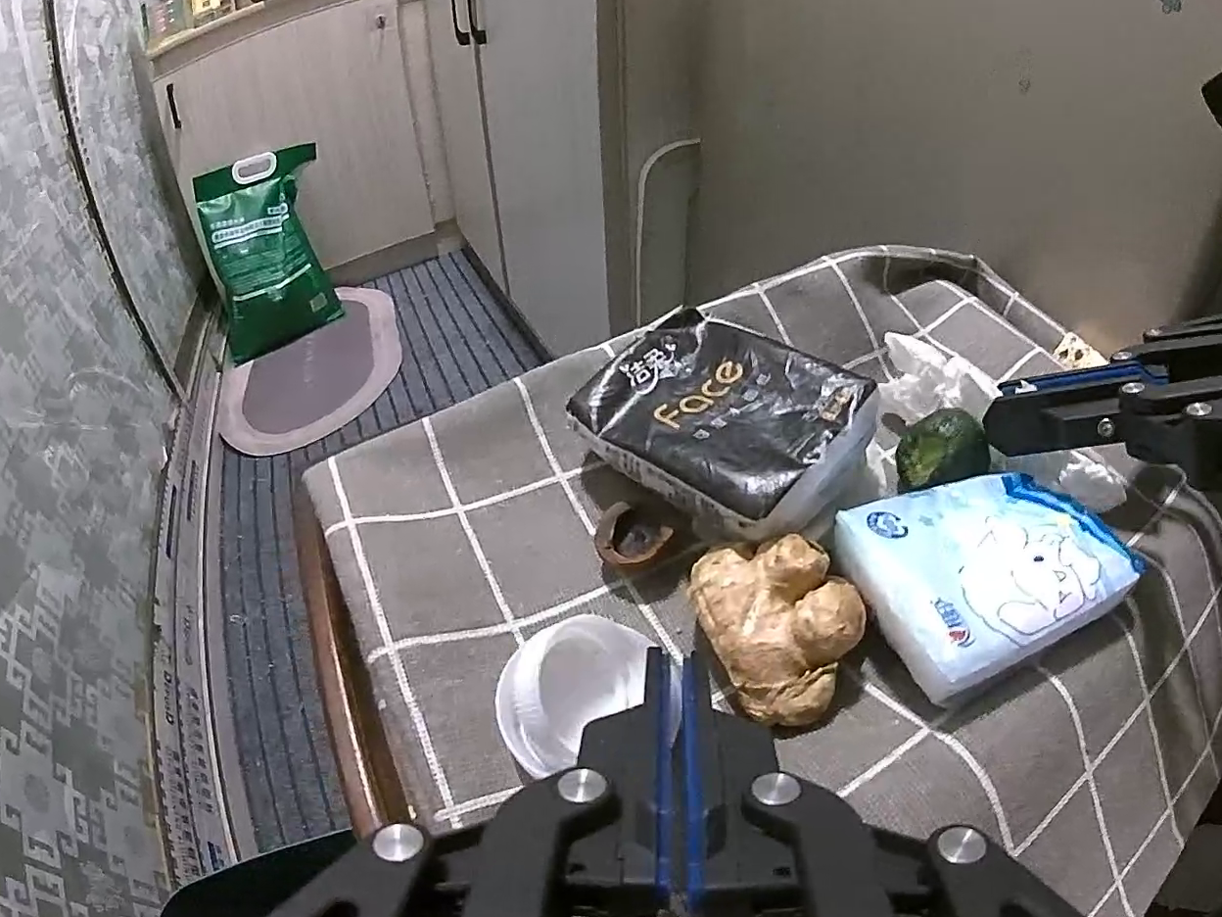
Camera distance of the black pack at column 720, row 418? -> 6.1 in
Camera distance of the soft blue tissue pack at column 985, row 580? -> 4.9 in
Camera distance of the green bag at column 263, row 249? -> 35.6 in
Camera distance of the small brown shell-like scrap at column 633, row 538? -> 6.3 in
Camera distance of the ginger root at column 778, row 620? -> 5.1 in
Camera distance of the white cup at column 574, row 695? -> 5.0 in
